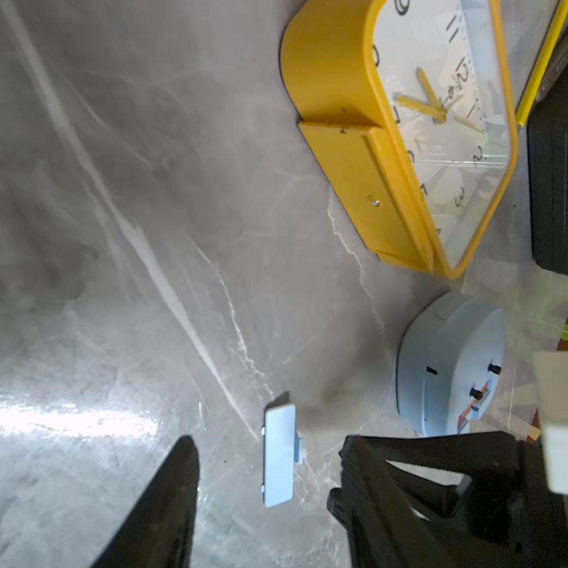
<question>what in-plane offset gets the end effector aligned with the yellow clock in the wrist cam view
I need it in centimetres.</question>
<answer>right 5 / up 8</answer>
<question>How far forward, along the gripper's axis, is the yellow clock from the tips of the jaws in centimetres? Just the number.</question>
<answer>10</answer>
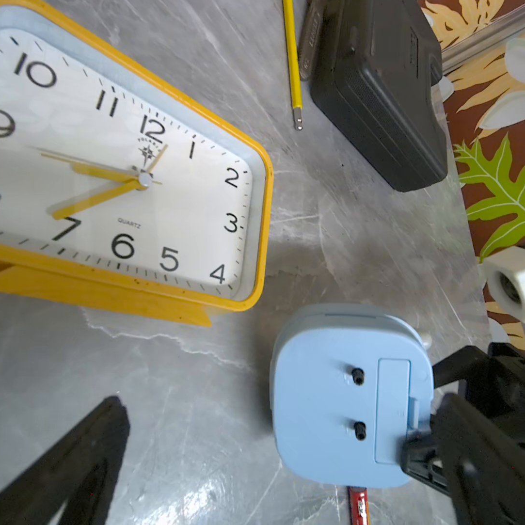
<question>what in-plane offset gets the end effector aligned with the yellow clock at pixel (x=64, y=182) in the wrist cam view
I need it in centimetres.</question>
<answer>left 9 / up 4</answer>
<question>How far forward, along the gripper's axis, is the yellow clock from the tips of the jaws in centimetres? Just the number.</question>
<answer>7</answer>
